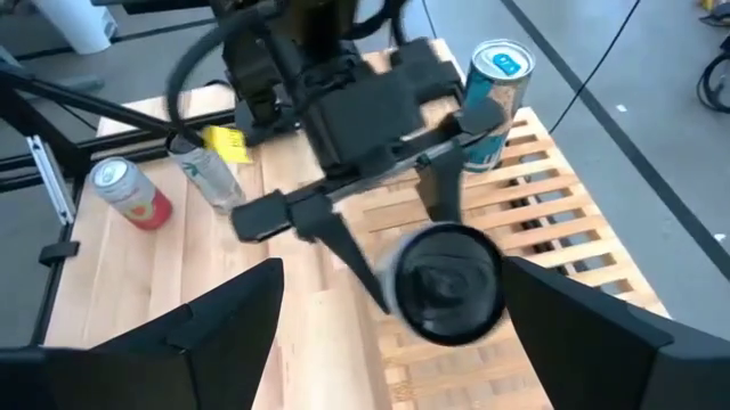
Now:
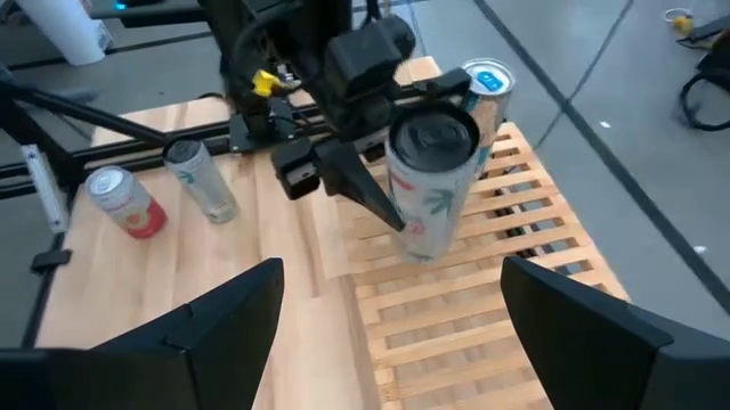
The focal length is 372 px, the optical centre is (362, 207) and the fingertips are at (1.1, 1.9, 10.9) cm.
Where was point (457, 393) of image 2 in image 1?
[472, 393]
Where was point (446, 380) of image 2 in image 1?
[460, 380]
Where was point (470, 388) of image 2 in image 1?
[486, 389]
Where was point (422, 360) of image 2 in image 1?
[435, 358]
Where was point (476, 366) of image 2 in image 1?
[490, 365]
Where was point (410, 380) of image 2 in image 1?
[422, 380]
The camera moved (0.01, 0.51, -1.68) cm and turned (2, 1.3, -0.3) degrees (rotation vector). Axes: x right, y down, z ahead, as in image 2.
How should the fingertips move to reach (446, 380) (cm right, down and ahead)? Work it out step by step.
In image 1: (460, 380)
Lens distortion: small
With the camera's turn undone = (460, 380) rotated by (-2, -1.3, 0.3) degrees = (452, 396)
Disparity in y = 396 - 380 = 16 px
Pixels from centre = 396 - 207 = 189 px
Depth = (focal length × move down - pixels from centre × move ahead) / disparity = (372 × 0.51 - 189 × (-1.68)) / 16 = (189.72 - (-317.52)) / 16 = 507.24 / 16 = 31.7 cm
Right of the camera ≈ 7.3 cm
Down from the camera ≈ 14.9 cm
From the fingertips = (right, down, depth) - fingertips = (7.3, 14.9, 31.7) - (1.1, 1.9, 10.9) = (6.2, 13.0, 20.8) cm
Between the fingers? no
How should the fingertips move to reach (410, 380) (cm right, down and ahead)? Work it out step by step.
In image 1: (422, 380)
Lens distortion: small
With the camera's turn undone = (422, 380) rotated by (-2, -1.3, 0.3) degrees = (413, 396)
Disparity in y = 396 - 380 = 16 px
Pixels from centre = 396 - 207 = 189 px
Depth = (focal length × move down - pixels from centre × move ahead) / disparity = (372 × 0.51 - 189 × (-1.68)) / 16 = (189.72 - (-317.52)) / 16 = 507.24 / 16 = 31.7 cm
Right of the camera = (x - centre x) × depth / focal length = (410 - 362) × 31.7 / 372 = 4.1 cm
Down from the camera = (y - centre y) × depth / focal length = (380 - 207) × 31.7 / 372 = 14.7 cm
From the fingertips = (right, down, depth) - fingertips = (4.1, 14.7, 31.7) - (1.1, 1.9, 10.9) = (3.0, 12.8, 20.8) cm
Between the fingers? no
